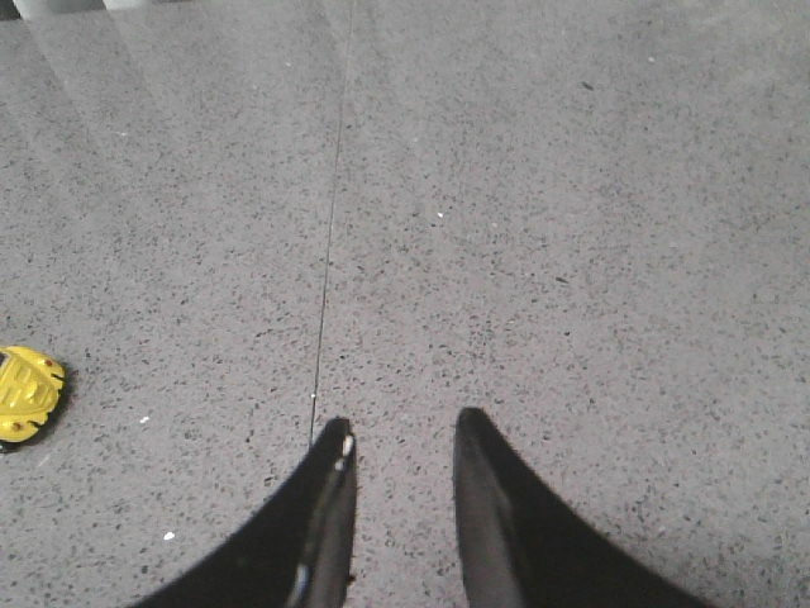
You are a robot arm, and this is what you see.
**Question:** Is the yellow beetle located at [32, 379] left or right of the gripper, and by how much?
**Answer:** 17.4 cm left

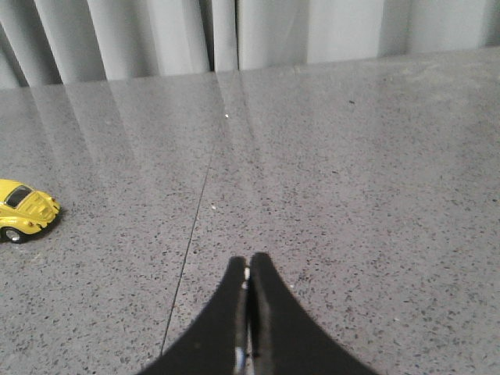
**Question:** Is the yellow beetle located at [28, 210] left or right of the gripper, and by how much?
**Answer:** 18.2 cm left

